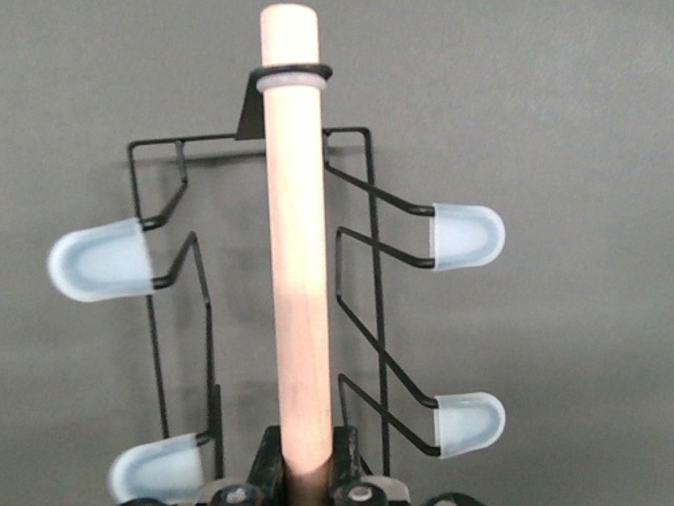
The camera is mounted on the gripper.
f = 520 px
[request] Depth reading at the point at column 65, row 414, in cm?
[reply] Somewhere near 30.7 centimeters.
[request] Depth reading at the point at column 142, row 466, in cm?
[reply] Somewhere near 14.8 centimeters.
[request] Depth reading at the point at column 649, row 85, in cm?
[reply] Somewhere near 37.0 centimeters.
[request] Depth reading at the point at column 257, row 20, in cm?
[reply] Somewhere near 31.6 centimeters.
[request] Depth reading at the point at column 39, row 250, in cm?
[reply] Somewhere near 30.0 centimeters.
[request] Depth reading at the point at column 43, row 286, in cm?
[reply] Somewhere near 30.1 centimeters.
